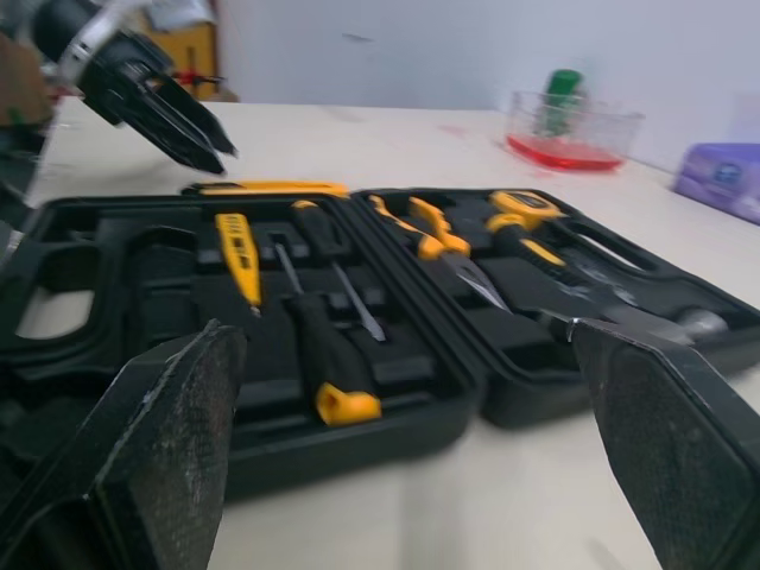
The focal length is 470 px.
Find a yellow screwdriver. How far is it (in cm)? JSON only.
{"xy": [239, 248], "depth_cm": 27.6}
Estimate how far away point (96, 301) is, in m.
0.201
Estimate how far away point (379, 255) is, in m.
0.274
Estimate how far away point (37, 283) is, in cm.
21.4
